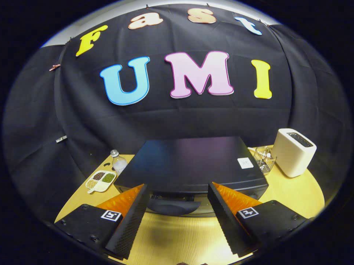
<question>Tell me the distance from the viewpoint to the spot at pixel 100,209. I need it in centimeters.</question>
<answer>It's 6.2 centimeters away.</answer>
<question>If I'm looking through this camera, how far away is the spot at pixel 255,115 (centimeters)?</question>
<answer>68.9 centimeters.</answer>
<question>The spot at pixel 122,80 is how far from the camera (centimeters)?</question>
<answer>I'd estimate 64.2 centimeters.</answer>
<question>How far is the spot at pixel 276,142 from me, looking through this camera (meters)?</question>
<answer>Roughly 0.422 meters.</answer>
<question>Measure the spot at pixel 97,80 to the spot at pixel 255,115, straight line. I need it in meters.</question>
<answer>I'd say 1.110 meters.</answer>
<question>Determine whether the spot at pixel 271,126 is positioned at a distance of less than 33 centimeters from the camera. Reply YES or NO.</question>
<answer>NO</answer>
